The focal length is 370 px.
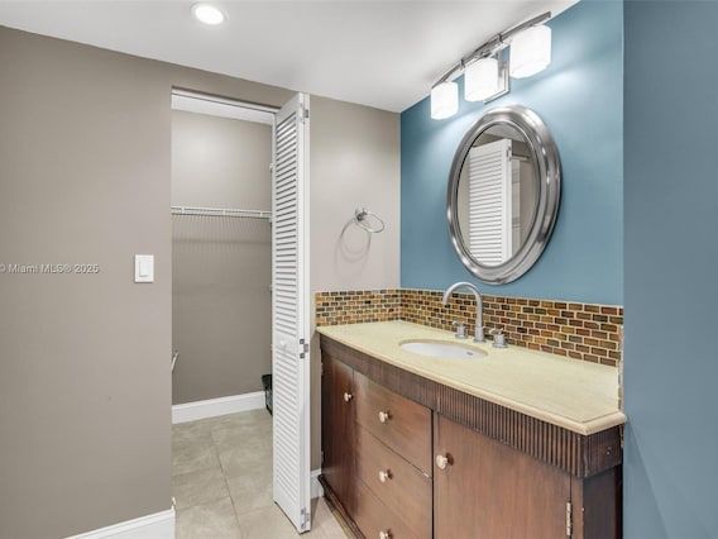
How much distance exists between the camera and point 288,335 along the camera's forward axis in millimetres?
1880

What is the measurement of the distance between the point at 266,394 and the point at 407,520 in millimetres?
2042

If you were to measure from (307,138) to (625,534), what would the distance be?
1727 millimetres

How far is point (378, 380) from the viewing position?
1.51 m

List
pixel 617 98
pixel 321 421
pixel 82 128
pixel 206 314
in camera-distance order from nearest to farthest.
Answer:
pixel 617 98
pixel 82 128
pixel 321 421
pixel 206 314

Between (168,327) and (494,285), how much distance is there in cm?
159

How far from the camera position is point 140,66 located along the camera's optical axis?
5.61 feet

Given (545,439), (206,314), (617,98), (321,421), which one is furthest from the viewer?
(206,314)

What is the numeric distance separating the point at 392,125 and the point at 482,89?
2.76 ft

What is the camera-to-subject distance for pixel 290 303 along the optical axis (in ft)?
6.08

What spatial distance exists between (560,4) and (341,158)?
1.21 meters

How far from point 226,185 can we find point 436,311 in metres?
2.06

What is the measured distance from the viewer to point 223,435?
2.72 metres

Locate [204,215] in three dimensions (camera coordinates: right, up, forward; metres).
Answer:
(-1.27, 0.44, 2.96)

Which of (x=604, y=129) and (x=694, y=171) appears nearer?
(x=694, y=171)

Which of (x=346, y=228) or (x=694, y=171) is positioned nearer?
(x=694, y=171)

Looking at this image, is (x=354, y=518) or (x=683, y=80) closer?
(x=683, y=80)

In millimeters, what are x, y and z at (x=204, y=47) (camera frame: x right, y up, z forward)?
(-703, 1003, 1641)

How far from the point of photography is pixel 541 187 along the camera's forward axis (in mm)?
1550

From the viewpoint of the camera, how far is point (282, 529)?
1.80 metres

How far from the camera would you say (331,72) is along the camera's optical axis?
190 cm

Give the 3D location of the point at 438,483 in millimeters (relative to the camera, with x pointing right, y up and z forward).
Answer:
(252, -692, 1212)

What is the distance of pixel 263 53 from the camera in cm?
170
